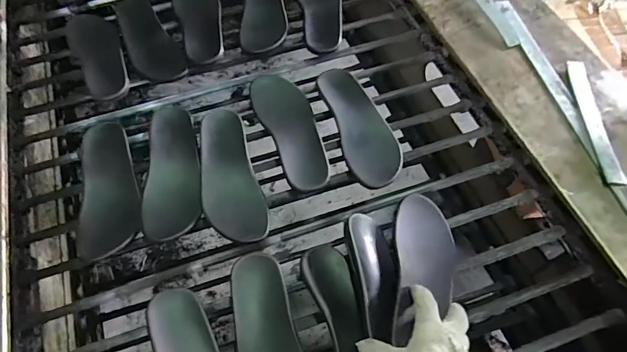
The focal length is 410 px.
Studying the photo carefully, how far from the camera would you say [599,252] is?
1.901 feet

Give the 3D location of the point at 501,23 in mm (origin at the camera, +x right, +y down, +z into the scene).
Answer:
(345, -279, 796)

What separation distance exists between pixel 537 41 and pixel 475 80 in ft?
0.520

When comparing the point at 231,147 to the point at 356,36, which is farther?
the point at 356,36

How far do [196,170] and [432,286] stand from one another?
0.385m

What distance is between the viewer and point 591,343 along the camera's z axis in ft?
2.373

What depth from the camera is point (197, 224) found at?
616mm

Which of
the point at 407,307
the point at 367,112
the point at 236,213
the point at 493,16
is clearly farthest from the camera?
the point at 493,16

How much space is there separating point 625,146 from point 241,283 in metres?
0.619

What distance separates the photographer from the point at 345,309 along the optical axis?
1.745ft

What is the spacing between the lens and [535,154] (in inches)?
25.59

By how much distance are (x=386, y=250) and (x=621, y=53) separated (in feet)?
2.283

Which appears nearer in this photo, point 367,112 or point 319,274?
point 319,274

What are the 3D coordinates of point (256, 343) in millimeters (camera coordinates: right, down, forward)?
(-70, 207, 491)

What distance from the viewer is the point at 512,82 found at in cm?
73.2

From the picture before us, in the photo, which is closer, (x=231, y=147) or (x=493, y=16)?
(x=231, y=147)

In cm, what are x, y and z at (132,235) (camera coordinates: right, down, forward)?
(-26.5, 8.8, 58.4)

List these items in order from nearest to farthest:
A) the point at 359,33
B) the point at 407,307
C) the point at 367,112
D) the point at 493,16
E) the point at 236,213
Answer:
the point at 407,307 < the point at 236,213 < the point at 367,112 < the point at 493,16 < the point at 359,33

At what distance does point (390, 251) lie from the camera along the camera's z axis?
0.589m

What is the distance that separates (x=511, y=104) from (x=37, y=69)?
110.5 centimetres

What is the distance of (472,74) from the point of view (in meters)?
0.736

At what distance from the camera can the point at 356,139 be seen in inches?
26.53

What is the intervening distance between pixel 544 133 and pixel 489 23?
255 millimetres
